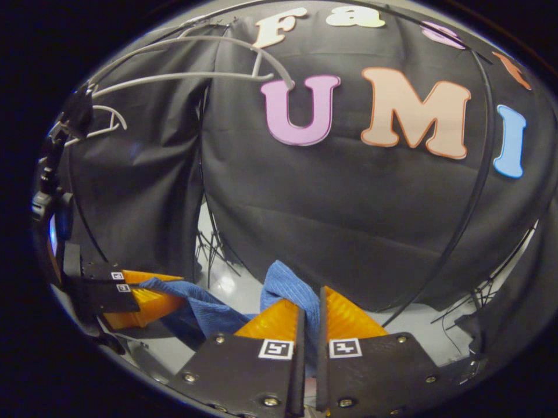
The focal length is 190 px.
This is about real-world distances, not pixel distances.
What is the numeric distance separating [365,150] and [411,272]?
59.3cm

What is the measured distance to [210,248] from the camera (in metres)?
1.098

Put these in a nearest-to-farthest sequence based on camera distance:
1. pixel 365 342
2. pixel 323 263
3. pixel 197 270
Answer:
pixel 365 342 < pixel 323 263 < pixel 197 270

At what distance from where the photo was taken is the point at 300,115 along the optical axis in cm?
53.7

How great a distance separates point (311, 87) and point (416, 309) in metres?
1.422

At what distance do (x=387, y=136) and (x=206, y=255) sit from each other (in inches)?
50.93

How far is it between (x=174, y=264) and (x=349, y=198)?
0.961m

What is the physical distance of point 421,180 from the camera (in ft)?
1.432

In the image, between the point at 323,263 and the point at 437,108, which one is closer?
the point at 437,108

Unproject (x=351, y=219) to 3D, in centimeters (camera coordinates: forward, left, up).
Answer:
(61.2, -25.4, -4.0)

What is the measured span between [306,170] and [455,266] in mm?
767

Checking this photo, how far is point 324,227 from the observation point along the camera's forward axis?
688 mm

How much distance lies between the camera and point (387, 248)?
0.594 m

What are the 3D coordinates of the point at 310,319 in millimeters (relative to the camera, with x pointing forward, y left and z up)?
(93, -16, -76)

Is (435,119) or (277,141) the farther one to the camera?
(277,141)

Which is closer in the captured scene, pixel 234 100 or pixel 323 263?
pixel 234 100

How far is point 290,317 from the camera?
0.308 ft

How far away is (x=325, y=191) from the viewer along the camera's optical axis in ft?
2.022

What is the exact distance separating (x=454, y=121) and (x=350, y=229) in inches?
22.36

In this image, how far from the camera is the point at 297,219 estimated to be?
729mm

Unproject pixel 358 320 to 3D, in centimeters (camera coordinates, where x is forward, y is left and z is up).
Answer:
(7.9, -4.2, -7.2)

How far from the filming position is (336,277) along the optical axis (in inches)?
31.10

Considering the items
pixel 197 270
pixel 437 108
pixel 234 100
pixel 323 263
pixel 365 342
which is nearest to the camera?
pixel 365 342
